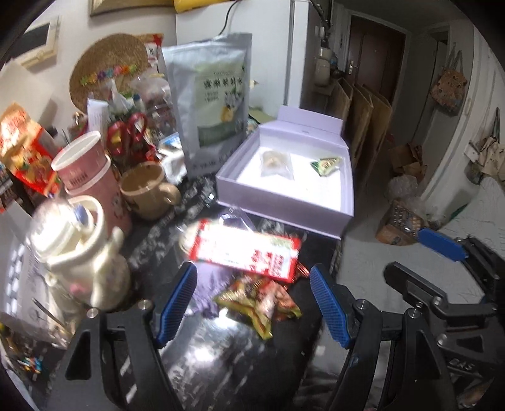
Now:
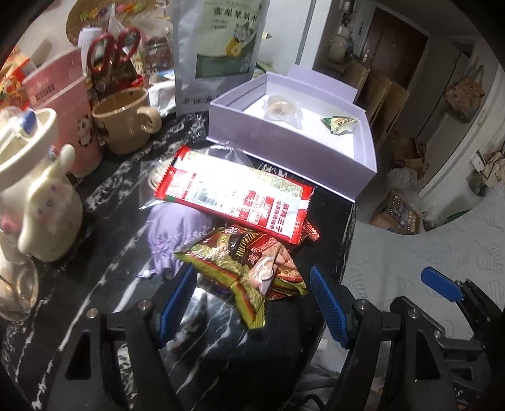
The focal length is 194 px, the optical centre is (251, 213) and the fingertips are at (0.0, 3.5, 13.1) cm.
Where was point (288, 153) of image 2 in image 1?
[282, 210]
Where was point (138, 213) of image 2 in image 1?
[175, 269]
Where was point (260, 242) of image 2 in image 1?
[265, 285]
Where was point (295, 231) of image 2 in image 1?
[290, 273]
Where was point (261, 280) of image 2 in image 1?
[267, 310]
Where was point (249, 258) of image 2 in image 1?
[259, 296]
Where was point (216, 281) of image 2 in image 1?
[239, 313]
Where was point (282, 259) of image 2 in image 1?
[281, 294]
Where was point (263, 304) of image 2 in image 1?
[270, 324]
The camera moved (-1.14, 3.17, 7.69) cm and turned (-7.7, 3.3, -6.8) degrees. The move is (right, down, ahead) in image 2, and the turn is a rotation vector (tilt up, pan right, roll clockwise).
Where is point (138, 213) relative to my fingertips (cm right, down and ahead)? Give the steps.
Same point in image 1: (175, 269)
Lens distortion: too large to triangulate
Depth by eye ~ 18.2 cm
Right of the camera ~ -12.1 cm
Down from the camera ~ 0.0 cm
Offset = (right, down, depth) - fingertips = (-12.1, 0.0, 18.2) - (0.0, 3.5, 13.1) = (-12.1, -3.5, 5.1) cm
Between the fingers? no
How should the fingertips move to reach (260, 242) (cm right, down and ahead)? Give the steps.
Same point in image 1: (265, 285)
Lens distortion: too large to triangulate
Depth by eye ~ 13.5 cm
Right of the camera = (x - centre x) * depth / focal length = (260 - 251) * 13.5 / 194 = 0.6 cm
Down from the camera = (y - centre y) * depth / focal length = (242 - 213) * 13.5 / 194 = 2.0 cm
Offset = (right, down, depth) - fingertips = (0.6, 2.0, 13.5) - (0.0, 3.5, 13.1) = (0.6, -1.5, 0.4) cm
Between the fingers? maybe
